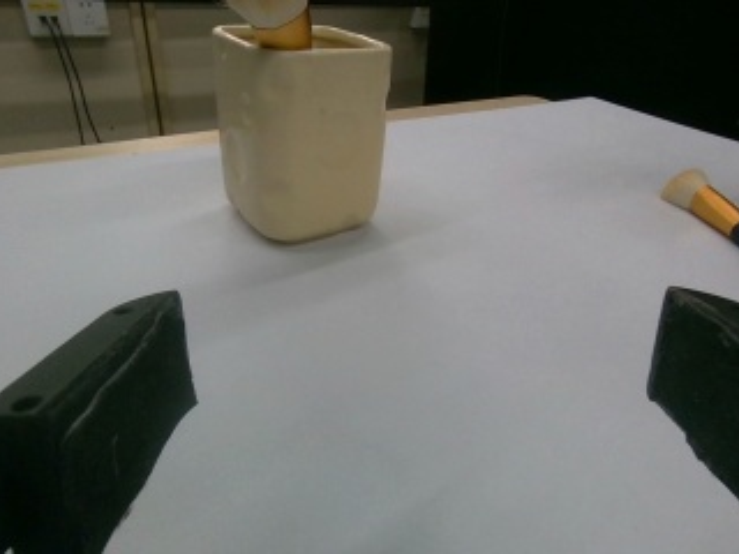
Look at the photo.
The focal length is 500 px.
Looking at the cup, how wide is it? Roughly is fine. 0.10 metres, roughly.
Could you estimate how far the brush seen at (687, 190) is from the camera? Roughly is fine. Looks like 0.38 metres.
